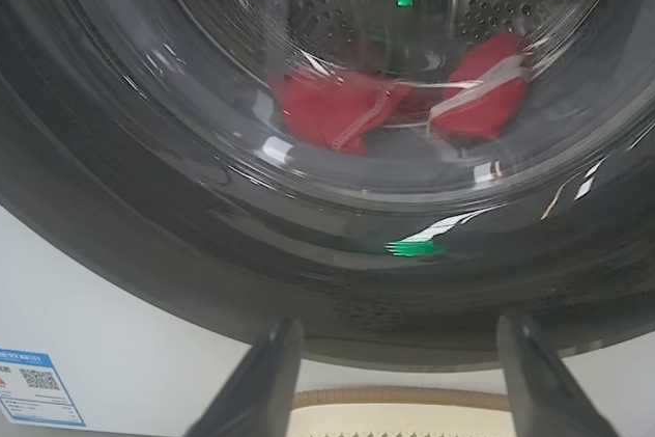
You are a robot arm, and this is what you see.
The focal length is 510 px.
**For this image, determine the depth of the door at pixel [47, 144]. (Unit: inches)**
9.3

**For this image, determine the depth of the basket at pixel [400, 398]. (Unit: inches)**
15.9

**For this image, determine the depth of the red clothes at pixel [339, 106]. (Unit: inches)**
12.3

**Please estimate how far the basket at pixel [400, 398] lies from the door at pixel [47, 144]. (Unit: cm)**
29.2

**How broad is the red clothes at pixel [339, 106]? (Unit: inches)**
2.6

